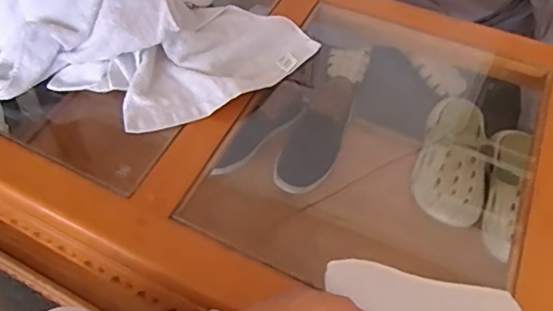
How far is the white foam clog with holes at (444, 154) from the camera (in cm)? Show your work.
Endpoints: (455, 97), (449, 225)
True span: about 23.2 cm
Apparent span = sqrt((455 - 449)^2 + (225 - 97)^2) = 128 px
Focal length: about 530 px
Depth = focal length * true span / apparent span = 530 * 23.2 / 128 = 96.1 cm
